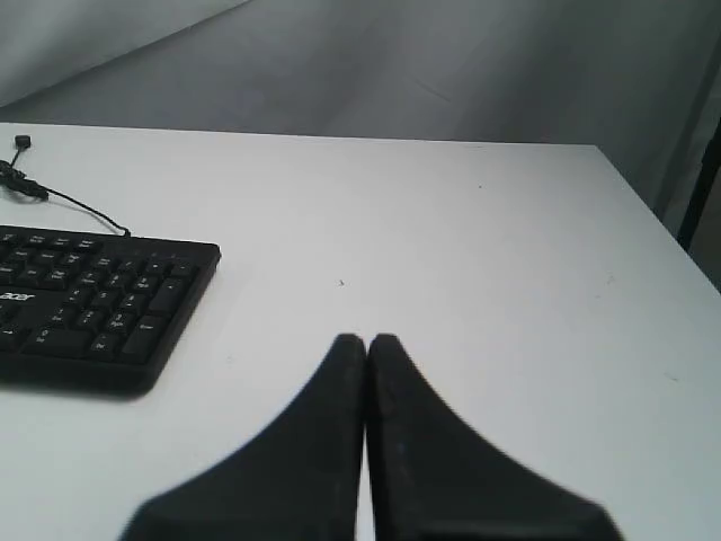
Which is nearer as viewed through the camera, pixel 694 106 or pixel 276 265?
pixel 276 265

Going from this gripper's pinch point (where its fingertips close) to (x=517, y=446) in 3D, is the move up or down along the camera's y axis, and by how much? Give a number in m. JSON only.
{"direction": "down", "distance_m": 0.075}

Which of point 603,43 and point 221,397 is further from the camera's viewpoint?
point 603,43

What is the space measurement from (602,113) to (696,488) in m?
0.654

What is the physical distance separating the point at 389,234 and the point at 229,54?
1.568 feet

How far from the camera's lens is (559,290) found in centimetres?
42.5

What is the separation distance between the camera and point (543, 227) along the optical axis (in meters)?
0.502

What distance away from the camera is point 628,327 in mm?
393

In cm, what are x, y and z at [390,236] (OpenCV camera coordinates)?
(2.7, -1.0, 47.9)

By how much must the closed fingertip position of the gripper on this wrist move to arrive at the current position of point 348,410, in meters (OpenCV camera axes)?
(-0.003, -0.009, -0.037)

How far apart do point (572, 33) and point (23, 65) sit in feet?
2.566

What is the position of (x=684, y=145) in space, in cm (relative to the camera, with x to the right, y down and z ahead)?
(49.2, -15.5, 84.9)

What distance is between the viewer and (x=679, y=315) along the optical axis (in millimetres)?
407

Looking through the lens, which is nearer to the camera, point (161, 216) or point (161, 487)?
point (161, 487)

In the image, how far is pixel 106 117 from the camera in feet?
2.822

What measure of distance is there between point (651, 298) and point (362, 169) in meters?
0.297

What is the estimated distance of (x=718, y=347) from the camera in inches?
14.93

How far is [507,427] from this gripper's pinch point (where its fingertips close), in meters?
0.223

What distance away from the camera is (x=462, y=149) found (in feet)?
2.102

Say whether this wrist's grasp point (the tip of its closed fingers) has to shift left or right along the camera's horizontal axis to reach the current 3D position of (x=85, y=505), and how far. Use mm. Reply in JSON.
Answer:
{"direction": "left", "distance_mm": 132}

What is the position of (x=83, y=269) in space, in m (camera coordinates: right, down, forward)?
(-0.190, 0.015, 0.385)

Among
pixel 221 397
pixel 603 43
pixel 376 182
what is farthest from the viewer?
pixel 603 43

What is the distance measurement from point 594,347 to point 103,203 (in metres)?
0.422

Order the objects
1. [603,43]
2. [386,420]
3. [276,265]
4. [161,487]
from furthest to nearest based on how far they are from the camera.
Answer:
1. [603,43]
2. [276,265]
3. [161,487]
4. [386,420]

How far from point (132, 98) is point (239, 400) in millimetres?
667

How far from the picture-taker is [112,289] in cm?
36.9

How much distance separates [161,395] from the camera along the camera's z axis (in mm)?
325
